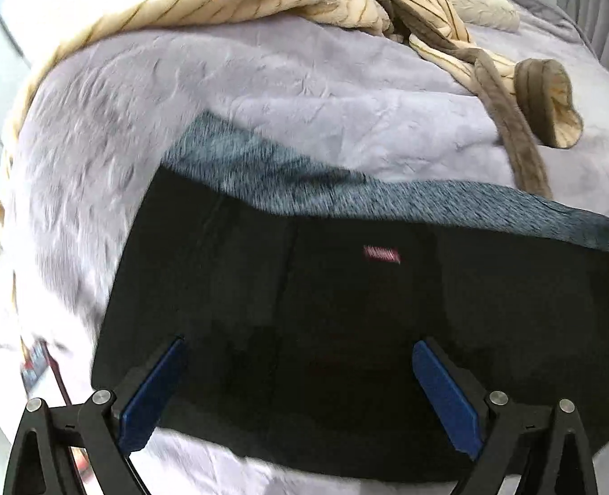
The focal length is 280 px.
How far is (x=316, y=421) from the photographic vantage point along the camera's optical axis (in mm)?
111

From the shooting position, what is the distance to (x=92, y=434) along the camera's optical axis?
4.3 cm

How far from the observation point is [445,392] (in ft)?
0.263

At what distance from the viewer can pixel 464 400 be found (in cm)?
6.7

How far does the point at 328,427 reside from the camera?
0.110 m

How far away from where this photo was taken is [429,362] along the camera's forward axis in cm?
9.7

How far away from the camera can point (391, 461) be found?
0.334ft

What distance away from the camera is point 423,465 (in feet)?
0.327

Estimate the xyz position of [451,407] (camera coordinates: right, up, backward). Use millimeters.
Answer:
(51, -54, -74)

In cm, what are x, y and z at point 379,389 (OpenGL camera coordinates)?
(3.6, -6.8, -11.7)
